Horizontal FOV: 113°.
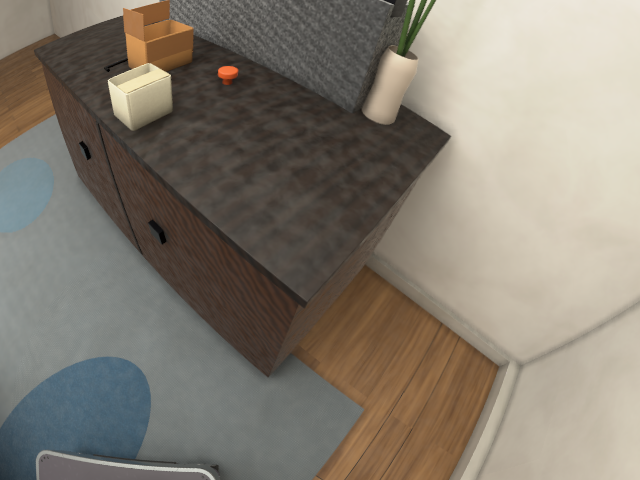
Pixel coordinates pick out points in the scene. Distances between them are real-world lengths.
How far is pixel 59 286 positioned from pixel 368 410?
5.040 feet

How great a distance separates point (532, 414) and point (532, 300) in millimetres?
509

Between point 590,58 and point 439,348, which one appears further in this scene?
point 439,348

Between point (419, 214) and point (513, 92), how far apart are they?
643 millimetres

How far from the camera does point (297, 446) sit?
108.5cm

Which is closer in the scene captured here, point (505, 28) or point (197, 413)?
point (505, 28)

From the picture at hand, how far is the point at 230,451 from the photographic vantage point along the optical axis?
40.02 inches

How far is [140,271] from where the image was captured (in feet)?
4.421

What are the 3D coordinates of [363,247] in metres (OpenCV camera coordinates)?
(0.132, 0.023, 0.976)

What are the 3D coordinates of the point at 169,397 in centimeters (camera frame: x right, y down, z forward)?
(-59.3, 62.0, 107.7)

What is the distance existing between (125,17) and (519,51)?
3.871 ft

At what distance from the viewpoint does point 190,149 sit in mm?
682

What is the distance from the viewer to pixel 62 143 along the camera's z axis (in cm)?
166.8

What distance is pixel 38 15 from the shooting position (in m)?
2.329

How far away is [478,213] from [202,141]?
38.68 inches

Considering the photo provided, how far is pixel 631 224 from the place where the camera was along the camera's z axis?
2.380ft

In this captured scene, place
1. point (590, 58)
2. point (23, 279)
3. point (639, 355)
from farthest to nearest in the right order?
point (23, 279) > point (639, 355) > point (590, 58)

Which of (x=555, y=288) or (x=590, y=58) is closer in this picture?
(x=590, y=58)

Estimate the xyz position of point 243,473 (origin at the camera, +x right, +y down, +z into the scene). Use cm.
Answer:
(-28.8, 87.9, 97.6)

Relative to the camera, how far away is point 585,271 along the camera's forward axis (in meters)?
0.934

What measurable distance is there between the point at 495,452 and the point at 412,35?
5.312ft

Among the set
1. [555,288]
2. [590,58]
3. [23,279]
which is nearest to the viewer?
[590,58]

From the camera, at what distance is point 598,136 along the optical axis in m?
0.680
